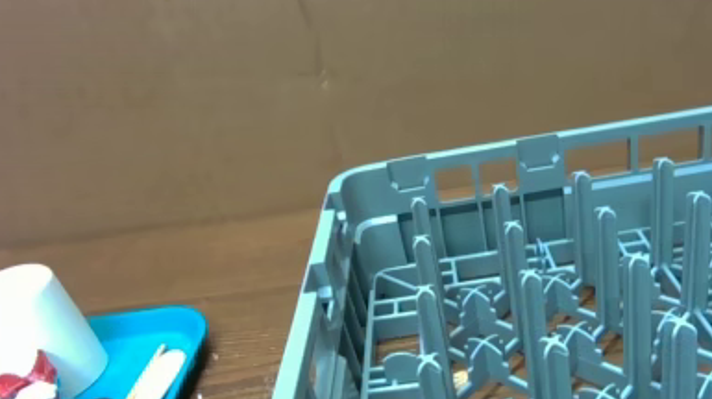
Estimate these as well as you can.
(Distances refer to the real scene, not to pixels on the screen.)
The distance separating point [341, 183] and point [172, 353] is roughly 17.1 cm.
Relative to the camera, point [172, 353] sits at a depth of 43.6 cm.
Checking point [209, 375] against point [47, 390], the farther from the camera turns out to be point [209, 375].
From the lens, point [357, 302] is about 40.7 cm away.
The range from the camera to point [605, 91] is 56.0 cm.
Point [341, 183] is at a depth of 42.1 cm.
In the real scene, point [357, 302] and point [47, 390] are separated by 19.2 cm, point to point.
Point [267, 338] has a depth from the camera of 44.8 cm.
